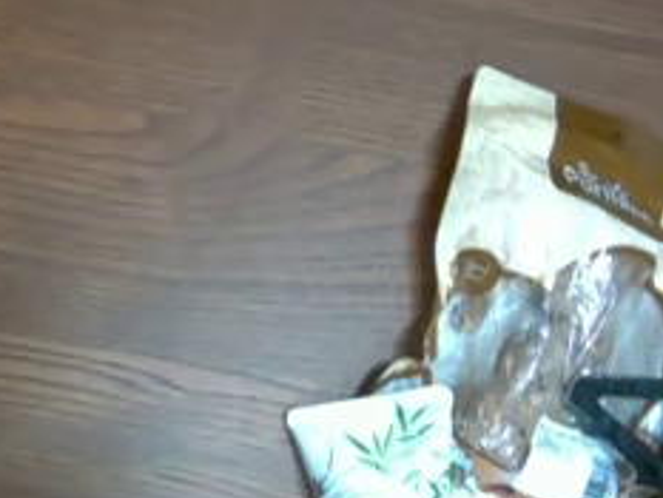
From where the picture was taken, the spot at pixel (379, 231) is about 0.491 meters away.
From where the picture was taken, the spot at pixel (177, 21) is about 0.483 meters away.
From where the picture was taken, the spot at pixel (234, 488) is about 0.447 meters away.
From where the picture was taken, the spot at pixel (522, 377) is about 0.469 meters away.
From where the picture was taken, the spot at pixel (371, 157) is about 0.498 meters away.
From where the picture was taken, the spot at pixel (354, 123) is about 0.499 meters away.
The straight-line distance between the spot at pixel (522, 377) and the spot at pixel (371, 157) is 0.132 meters.
